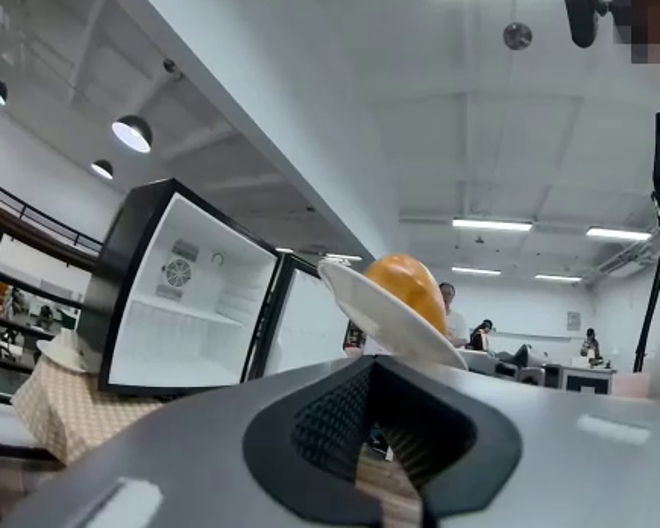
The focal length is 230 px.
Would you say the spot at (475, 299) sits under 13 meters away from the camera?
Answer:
Yes
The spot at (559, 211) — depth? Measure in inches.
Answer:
111.8 inches
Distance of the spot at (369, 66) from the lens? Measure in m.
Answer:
2.123 meters
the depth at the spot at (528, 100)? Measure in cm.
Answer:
162.8 centimeters
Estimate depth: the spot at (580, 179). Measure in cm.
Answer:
209.4 centimeters
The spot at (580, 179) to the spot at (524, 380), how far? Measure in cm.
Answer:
436.3 centimeters
